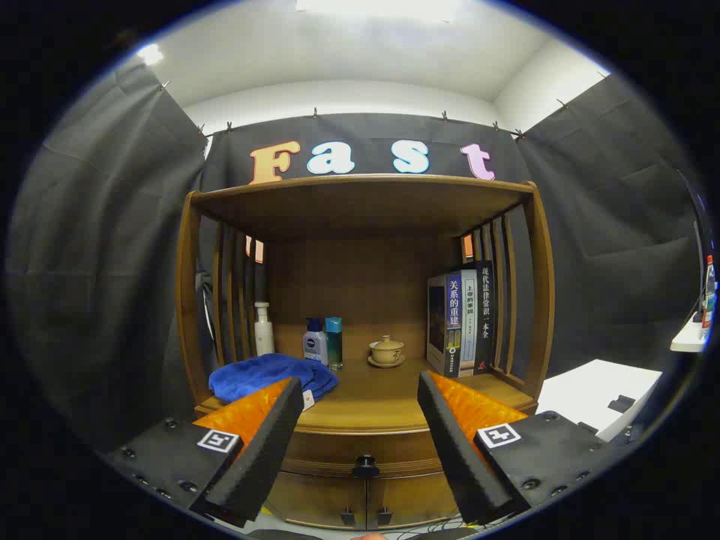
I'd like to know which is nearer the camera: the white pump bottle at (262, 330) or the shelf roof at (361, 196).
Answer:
shelf roof
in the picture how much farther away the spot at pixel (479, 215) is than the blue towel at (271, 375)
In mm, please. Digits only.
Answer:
117
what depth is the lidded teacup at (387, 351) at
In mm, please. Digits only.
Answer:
549
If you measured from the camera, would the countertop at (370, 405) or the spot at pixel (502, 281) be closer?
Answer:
countertop at (370, 405)
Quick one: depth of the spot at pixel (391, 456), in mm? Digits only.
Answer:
262
